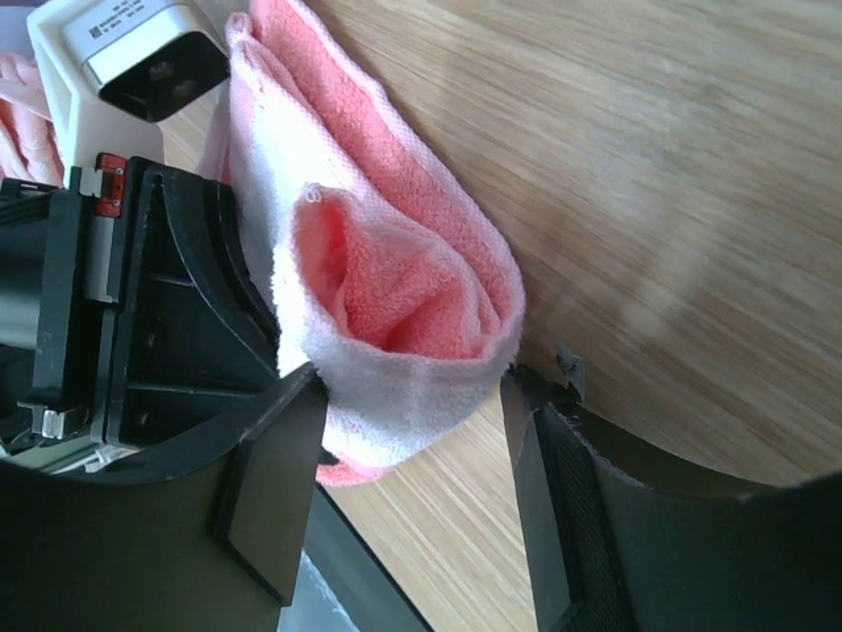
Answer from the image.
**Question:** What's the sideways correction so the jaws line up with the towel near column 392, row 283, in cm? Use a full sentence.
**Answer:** Measured sideways from the fingers, the position of the towel near column 392, row 283 is 0.5 cm to the left.

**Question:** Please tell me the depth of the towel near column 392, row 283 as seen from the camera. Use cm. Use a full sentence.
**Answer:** The scene depth at the towel near column 392, row 283 is 13.8 cm.

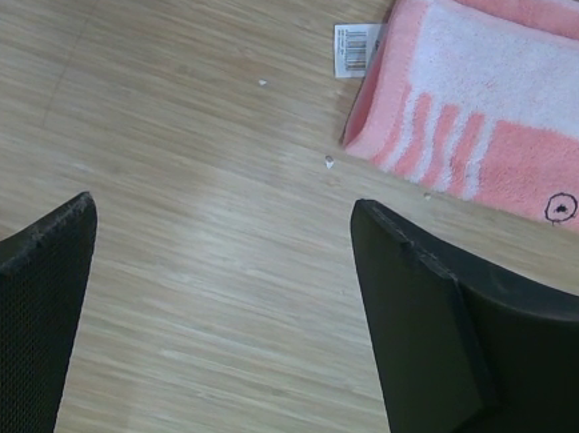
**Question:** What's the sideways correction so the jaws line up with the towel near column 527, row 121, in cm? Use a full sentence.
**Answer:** Measured sideways from the fingers, the position of the towel near column 527, row 121 is 17.3 cm to the right.

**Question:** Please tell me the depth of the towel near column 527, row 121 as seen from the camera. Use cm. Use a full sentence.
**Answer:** The scene depth at the towel near column 527, row 121 is 30.5 cm.

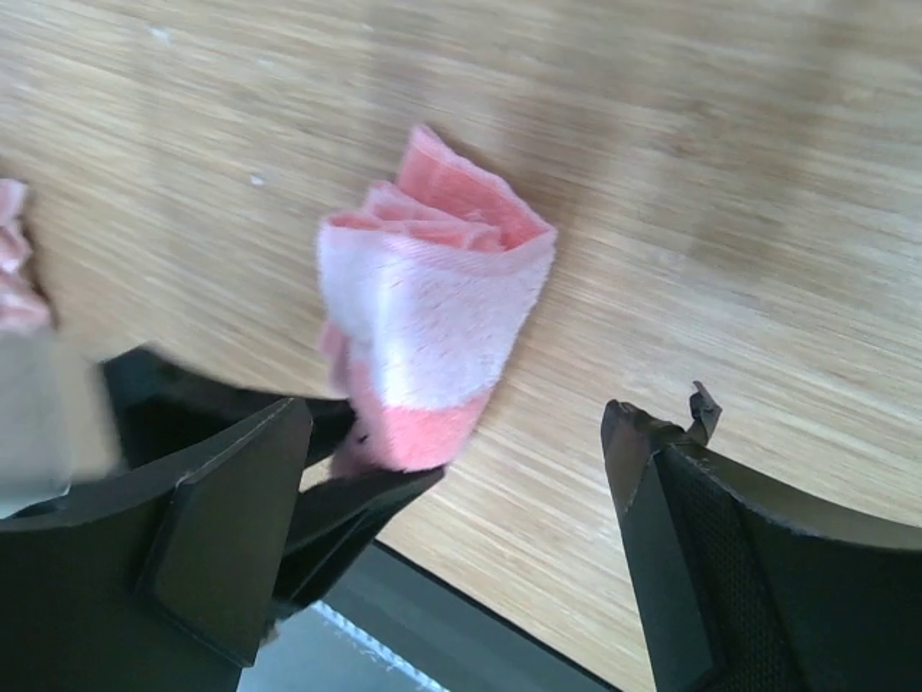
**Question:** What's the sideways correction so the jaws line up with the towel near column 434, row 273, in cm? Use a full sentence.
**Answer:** Measured sideways from the fingers, the position of the towel near column 434, row 273 is 0.6 cm to the left.

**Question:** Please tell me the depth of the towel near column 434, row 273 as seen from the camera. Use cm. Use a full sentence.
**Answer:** The scene depth at the towel near column 434, row 273 is 17.1 cm.

